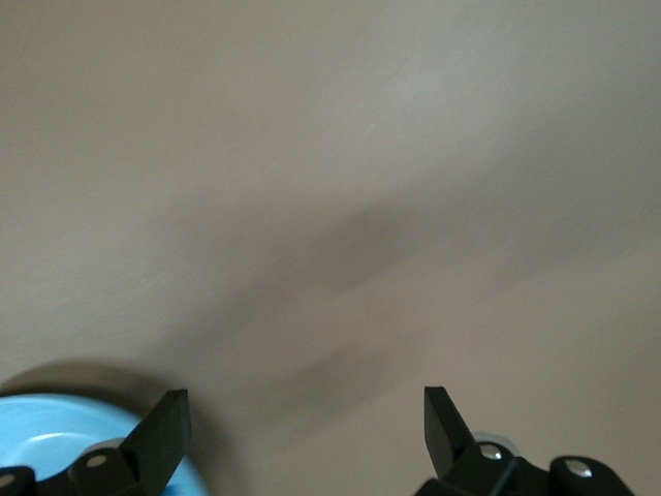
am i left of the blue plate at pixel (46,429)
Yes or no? No
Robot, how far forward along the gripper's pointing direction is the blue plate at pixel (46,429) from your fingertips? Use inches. 3.1in from the fingertips.
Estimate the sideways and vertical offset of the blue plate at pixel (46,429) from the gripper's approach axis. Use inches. You'd move 6.6in to the left and 2.5in down.
